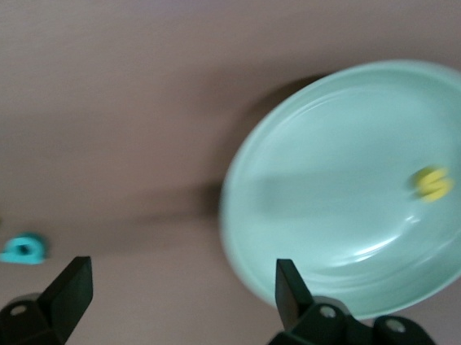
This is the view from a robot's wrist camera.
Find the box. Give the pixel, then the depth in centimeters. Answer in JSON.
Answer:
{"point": null, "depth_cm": null}
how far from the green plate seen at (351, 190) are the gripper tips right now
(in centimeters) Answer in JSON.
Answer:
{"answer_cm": 14.3}
